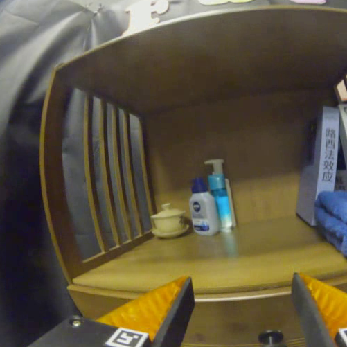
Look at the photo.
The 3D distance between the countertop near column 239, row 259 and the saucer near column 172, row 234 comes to 230 mm.
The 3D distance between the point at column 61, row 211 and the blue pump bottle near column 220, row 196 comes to 315 mm.
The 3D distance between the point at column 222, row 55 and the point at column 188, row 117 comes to 247 mm.
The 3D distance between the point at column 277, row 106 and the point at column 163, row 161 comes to 337 mm.
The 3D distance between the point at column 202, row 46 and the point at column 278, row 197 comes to 413 mm.
